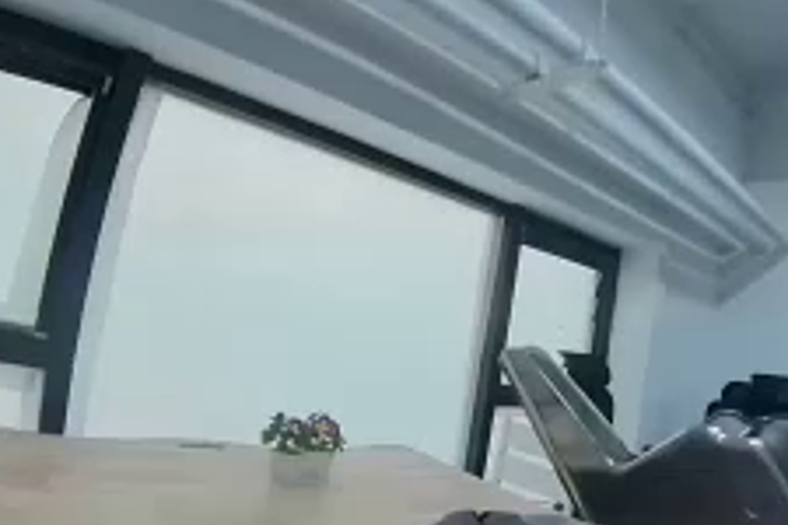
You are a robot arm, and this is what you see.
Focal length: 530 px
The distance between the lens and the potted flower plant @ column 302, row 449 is 116.2 centimeters.
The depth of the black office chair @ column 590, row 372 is 220.5 centimeters.
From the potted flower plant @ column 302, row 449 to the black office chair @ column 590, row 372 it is 139.2 centimeters.
